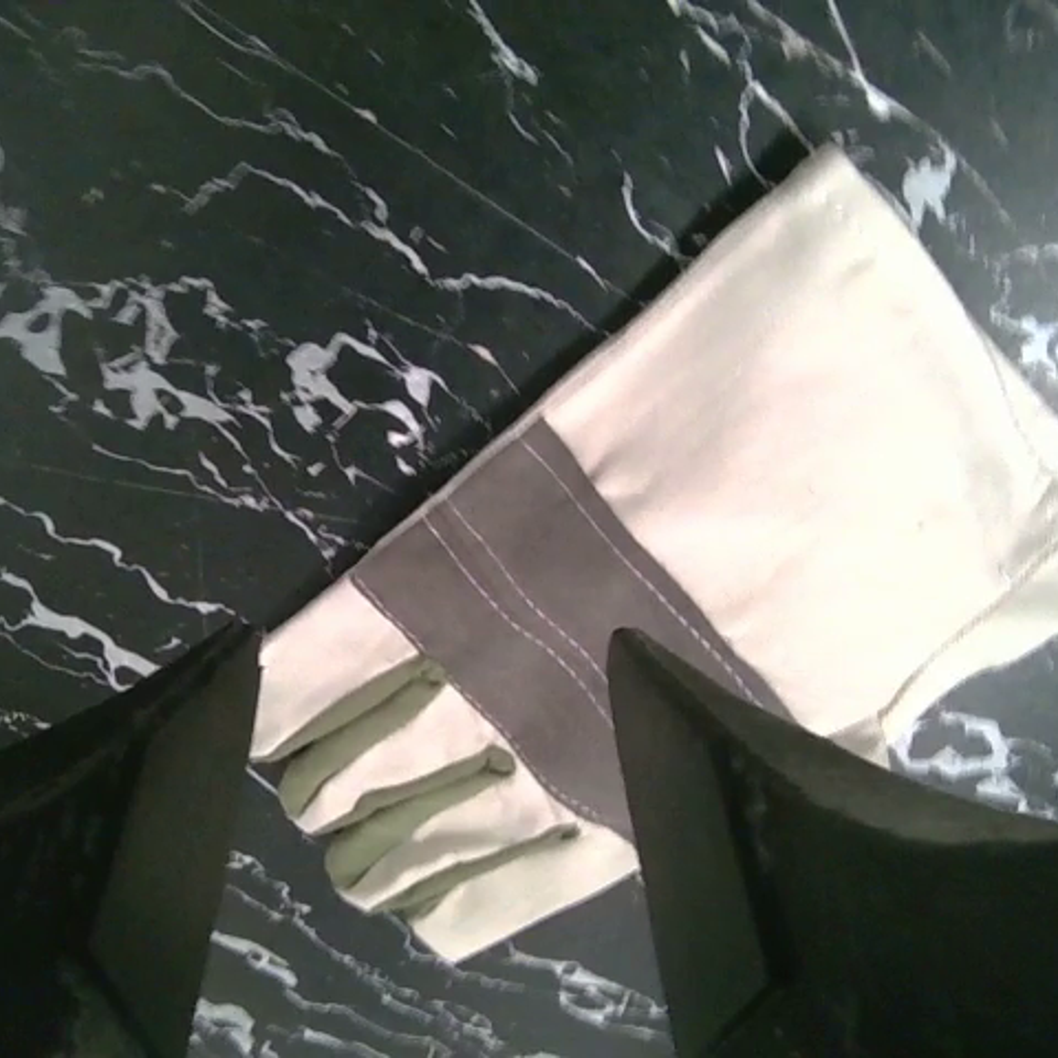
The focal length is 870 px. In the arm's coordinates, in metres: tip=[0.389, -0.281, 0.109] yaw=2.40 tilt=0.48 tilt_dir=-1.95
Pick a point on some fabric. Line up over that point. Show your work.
Fabric: at (799, 479)
Where the gripper would land: (497, 477)
Gap right in the picture: about 0.072 m
Gap up in the picture: about 0.007 m
Picture right, in the arm's axes = (cos(yaw), sin(yaw)) = (cos(2.40), sin(2.40)) = (-0.737, 0.675)
Picture up, in the arm's axes = (-sin(yaw), cos(yaw)) = (-0.675, -0.737)
Move = gap right * picture right + gap up * picture up = 0.072 * (-0.737, 0.675) + 0.007 * (-0.675, -0.737) = (-0.058, 0.043) m
Goal = tip + move = (0.389, -0.281) + (-0.058, 0.043) = (0.331, -0.238) m
Length of the move = sqrt((-0.058)^2 + 0.043^2) = 0.072 m
Lined up to begin with (within 0.02 m)? 0.072 >= 0.02, so no
